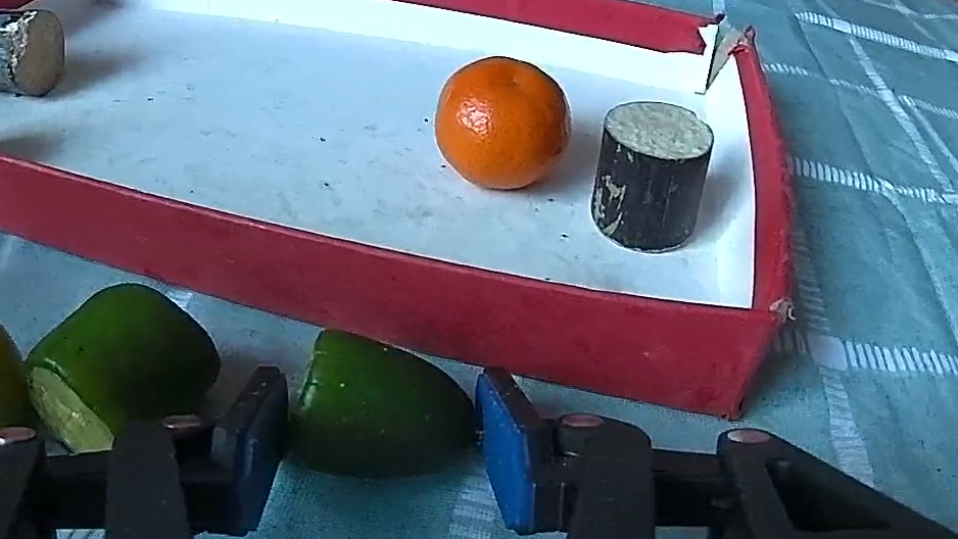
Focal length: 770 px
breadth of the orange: 4 centimeters.
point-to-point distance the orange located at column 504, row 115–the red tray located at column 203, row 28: 17 centimeters.
